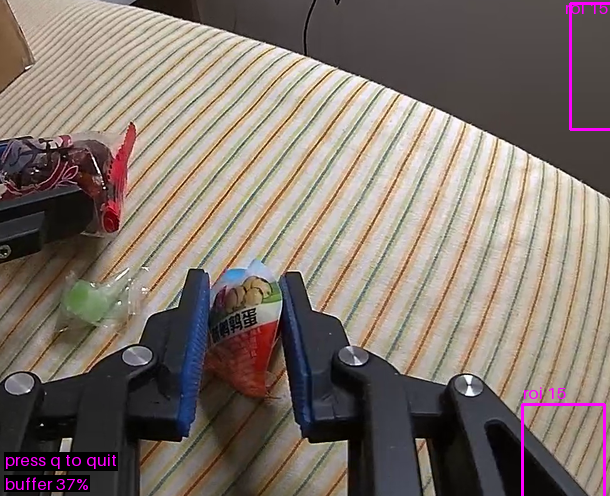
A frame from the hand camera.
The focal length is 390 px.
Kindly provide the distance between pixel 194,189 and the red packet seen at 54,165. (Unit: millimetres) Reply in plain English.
Roughly 59mm.
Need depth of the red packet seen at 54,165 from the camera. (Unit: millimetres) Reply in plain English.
Depth: 113mm.
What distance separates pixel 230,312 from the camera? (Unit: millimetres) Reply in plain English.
109mm from the camera.
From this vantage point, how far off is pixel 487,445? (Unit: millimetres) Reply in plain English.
It's roughly 61mm from the lens.
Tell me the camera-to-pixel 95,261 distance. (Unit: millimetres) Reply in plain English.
Roughly 138mm from the viewpoint.
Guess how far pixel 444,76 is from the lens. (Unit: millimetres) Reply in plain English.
466mm.
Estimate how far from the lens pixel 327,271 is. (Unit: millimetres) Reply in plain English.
It's about 142mm away.
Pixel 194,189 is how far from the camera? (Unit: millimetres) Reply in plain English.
It's roughly 155mm from the lens.
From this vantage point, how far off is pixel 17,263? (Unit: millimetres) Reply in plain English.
The depth is 135mm.
